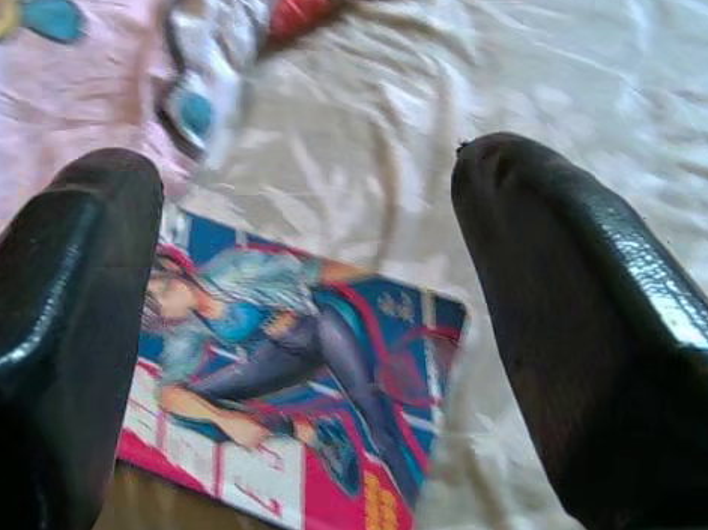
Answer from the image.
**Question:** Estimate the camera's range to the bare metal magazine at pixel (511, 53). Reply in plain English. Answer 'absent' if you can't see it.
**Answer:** absent

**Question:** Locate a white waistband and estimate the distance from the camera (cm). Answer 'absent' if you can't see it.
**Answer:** absent

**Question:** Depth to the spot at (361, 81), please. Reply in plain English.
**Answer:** Estimated at 46.8 cm.

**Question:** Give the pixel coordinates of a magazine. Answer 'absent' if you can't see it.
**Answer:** (292, 371)

